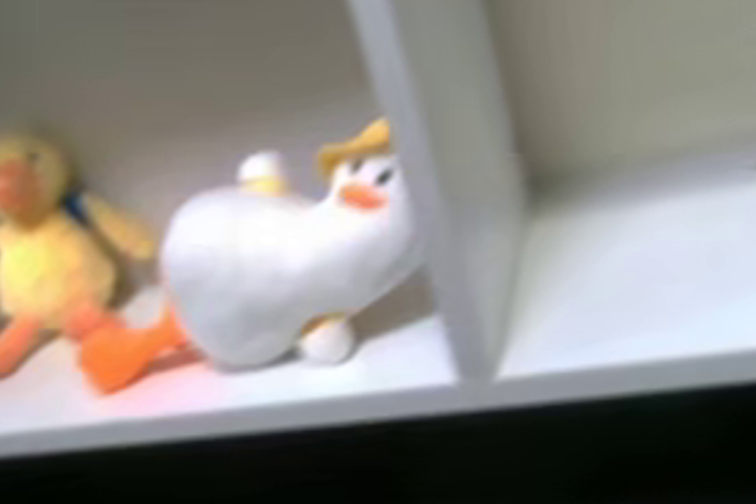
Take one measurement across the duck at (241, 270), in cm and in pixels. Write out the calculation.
Real size ≈ 7.5 cm
Endpoints: (219, 190), (268, 361)
Size in pixels = sqrt((268 - 219)^2 + (361 - 190)^2) = 178 px
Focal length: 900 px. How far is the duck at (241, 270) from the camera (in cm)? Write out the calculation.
Distance = focal length * real size / size in pixels = 900 * 7.5 / 178 = 37.9 cm
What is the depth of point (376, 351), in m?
0.361
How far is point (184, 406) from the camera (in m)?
0.374
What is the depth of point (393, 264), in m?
0.349
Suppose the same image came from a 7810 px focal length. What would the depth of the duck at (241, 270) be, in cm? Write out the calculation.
Distance = focal length * real size / size in pixels = 7810 * 7.5 / 178 = 329.1 cm
